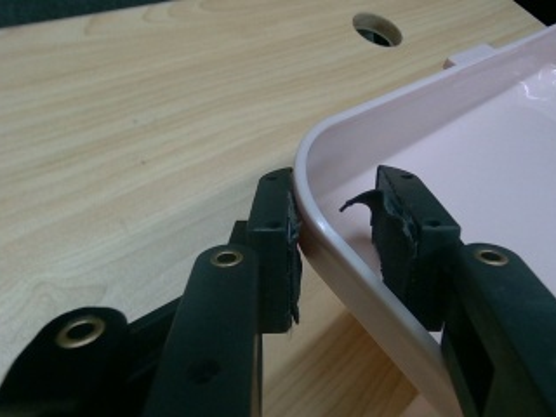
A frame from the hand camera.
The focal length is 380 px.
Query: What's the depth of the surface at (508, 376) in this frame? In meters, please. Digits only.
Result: 0.051
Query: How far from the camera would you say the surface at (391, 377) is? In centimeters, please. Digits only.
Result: 17.9
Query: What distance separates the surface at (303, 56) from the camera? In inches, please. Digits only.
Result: 11.6
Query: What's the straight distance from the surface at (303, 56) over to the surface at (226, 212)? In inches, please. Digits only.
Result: 6.2
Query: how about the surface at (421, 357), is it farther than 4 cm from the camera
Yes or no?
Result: yes
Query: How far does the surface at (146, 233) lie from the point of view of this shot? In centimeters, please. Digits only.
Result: 19.2
